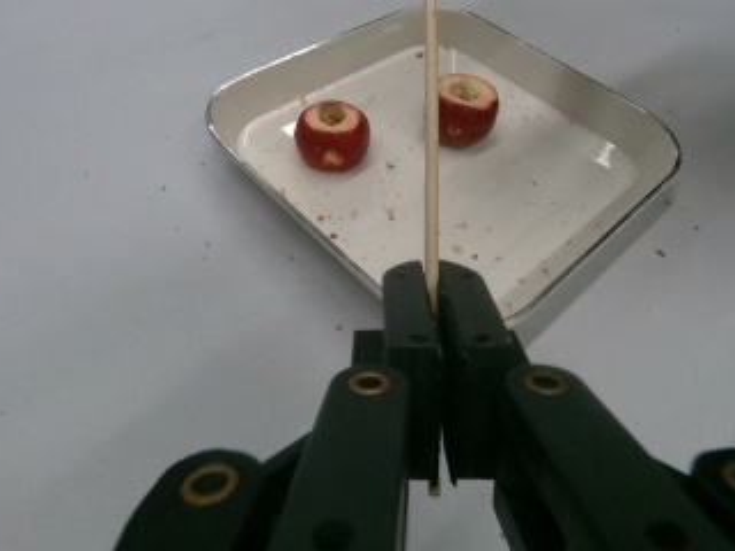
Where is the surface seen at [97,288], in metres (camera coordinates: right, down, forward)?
(-0.090, 0.004, 0.167)

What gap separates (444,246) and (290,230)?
0.187ft

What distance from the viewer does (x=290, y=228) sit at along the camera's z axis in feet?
0.612

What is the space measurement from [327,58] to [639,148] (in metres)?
0.144

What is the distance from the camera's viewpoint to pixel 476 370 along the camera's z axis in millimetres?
69

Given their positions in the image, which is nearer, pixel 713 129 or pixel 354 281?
pixel 354 281

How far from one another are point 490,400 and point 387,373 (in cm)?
1.5

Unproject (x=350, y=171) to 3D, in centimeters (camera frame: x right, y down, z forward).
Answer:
(-0.7, -4.2, 20.1)

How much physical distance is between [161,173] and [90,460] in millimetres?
111

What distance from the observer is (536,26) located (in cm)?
28.4

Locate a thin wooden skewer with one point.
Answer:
(430,136)

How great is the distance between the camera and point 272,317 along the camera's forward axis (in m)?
0.164

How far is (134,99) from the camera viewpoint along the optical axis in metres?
0.226

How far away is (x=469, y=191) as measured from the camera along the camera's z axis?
0.649 feet

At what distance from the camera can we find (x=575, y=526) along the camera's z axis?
47 mm

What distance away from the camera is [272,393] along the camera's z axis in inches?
5.86

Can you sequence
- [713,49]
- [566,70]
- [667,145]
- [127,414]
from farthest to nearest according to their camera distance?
[713,49]
[566,70]
[667,145]
[127,414]

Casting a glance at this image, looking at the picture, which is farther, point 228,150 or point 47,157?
point 47,157
